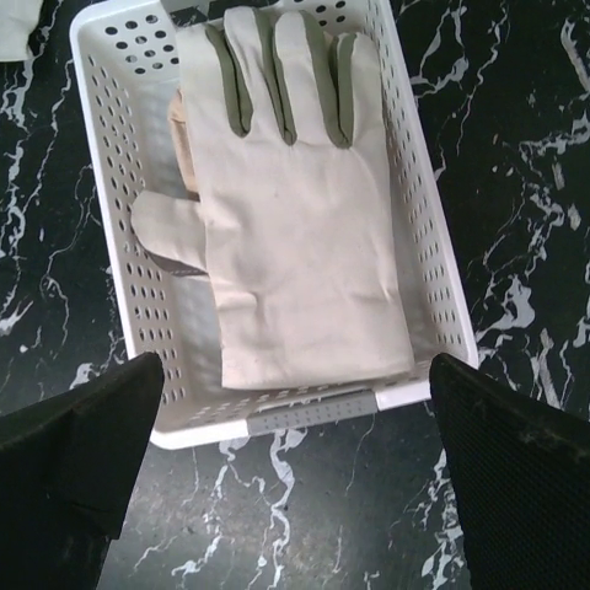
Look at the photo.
Input: Please say whether the basket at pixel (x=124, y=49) lies to the right of the robot's hand. Return a boolean.
Output: False
Input: Sideways move to line up with the fabric at pixel (x=294, y=208), please.
Output: 0.5 centimeters to the left.
Input: How far in the gripper's pointing direction does the fabric at pixel (x=294, y=208) lie beyond the fingertips?
Output: 18.1 centimeters.
Input: how far in front of the tool tip is the basket, along the approach
Output: 28.3 centimeters.
